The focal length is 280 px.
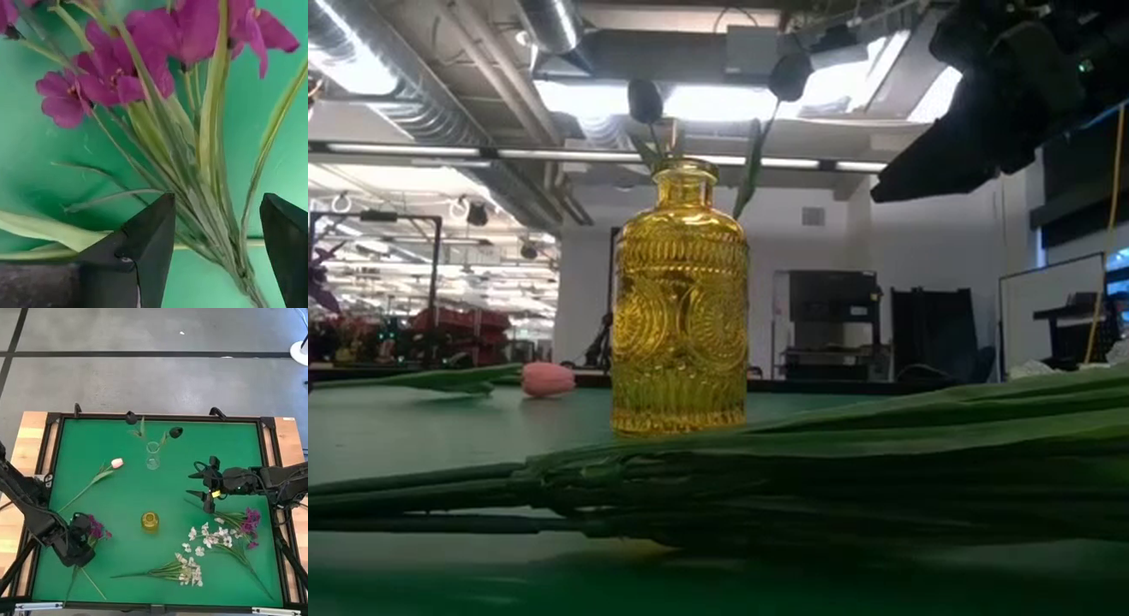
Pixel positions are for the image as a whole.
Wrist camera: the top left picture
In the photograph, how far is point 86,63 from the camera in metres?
0.125

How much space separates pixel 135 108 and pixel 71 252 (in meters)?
0.093

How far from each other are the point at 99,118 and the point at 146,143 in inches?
1.16

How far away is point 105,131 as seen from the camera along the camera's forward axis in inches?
5.94

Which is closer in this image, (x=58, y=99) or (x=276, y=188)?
(x=58, y=99)

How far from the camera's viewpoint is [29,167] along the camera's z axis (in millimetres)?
153

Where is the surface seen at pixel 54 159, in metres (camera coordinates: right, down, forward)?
(-0.052, 0.003, 0.154)

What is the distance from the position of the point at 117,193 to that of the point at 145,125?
0.161 feet

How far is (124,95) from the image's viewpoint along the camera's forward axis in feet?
0.405

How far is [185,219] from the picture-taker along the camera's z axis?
14.9 cm

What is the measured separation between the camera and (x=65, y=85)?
131 millimetres

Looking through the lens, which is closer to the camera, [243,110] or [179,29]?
[179,29]

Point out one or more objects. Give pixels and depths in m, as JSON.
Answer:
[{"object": "green stems", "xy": [207, 197], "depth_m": 0.140}]

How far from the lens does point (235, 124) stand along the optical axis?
0.158 m

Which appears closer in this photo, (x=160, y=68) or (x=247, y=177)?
(x=160, y=68)

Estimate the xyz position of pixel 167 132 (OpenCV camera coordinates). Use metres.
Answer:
(0.007, -0.010, 0.132)

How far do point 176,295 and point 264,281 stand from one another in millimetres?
66

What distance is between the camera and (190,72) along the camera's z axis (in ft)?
0.456
